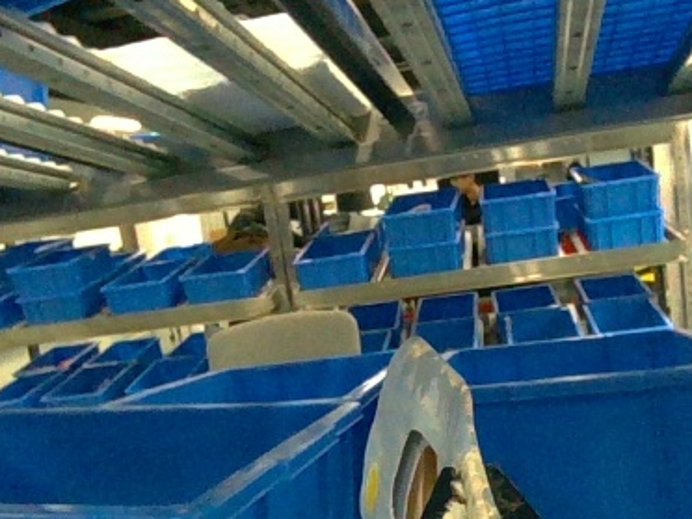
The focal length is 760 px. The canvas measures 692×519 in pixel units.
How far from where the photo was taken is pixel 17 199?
122.7 centimetres

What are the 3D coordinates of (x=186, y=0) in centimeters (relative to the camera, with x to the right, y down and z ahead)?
(-12.0, -19.7, 60.4)

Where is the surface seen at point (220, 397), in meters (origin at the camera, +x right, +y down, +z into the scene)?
(-0.171, 0.191, 1.036)

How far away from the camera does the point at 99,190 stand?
3.891 feet

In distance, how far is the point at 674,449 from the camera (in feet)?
2.143

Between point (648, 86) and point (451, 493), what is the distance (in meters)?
0.976

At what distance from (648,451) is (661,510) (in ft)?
0.193

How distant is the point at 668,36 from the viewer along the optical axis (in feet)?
2.745

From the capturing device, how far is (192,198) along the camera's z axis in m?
1.159

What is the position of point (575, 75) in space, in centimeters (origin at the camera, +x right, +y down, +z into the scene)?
(26.3, -20.9, 85.7)

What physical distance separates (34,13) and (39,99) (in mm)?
254

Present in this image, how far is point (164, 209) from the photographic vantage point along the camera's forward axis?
1.195 metres

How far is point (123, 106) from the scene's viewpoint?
821mm

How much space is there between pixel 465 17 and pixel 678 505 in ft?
1.661

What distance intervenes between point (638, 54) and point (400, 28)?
36.0cm

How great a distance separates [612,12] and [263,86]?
36.1 centimetres

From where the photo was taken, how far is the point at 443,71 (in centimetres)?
80.3

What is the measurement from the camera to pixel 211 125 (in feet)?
3.171
